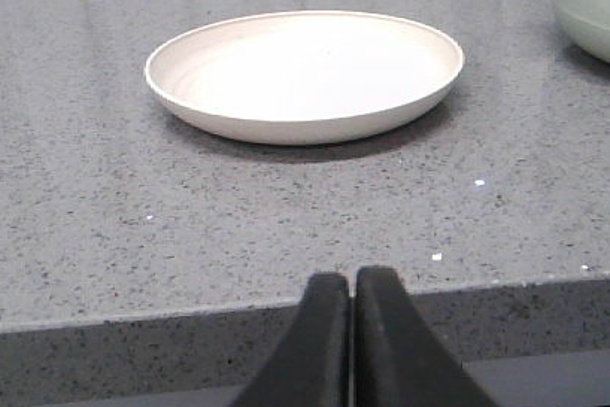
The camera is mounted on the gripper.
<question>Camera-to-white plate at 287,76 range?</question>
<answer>The depth is 48.6 cm.</answer>
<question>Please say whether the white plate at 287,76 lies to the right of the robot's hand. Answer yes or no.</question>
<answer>No.</answer>
